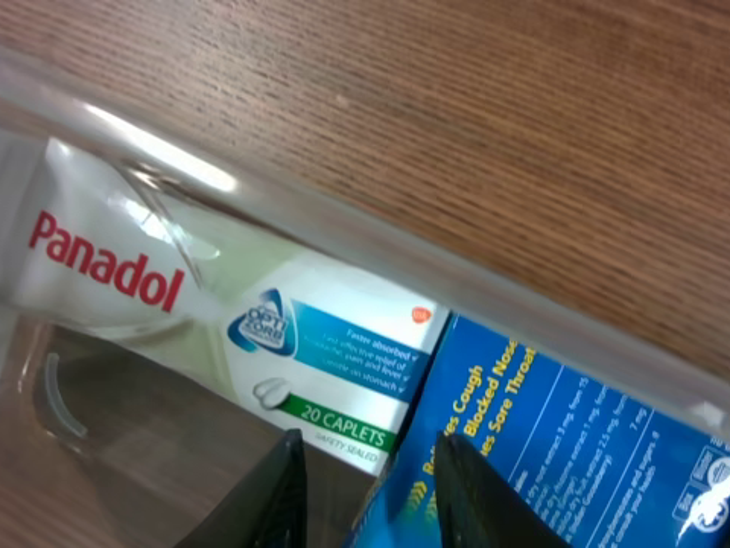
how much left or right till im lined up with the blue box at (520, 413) right by 0.035 m
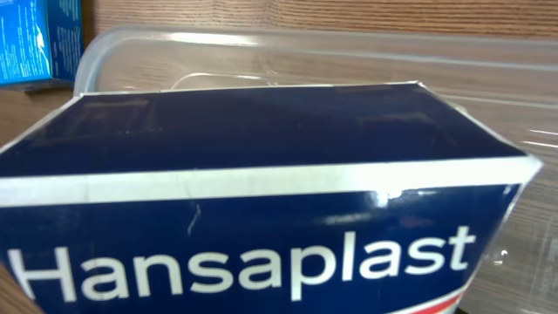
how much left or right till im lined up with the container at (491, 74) right by 0.106 m
